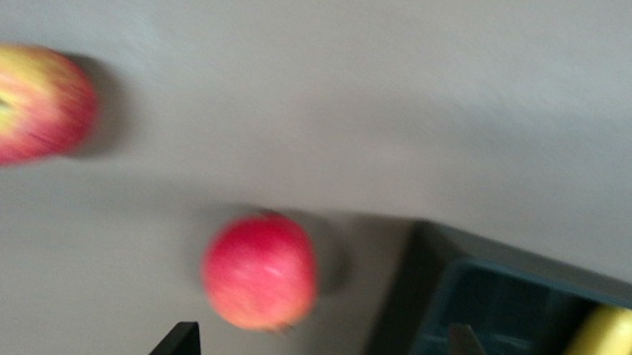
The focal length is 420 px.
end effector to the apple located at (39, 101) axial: 79 mm.
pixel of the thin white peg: No thin white peg in view.
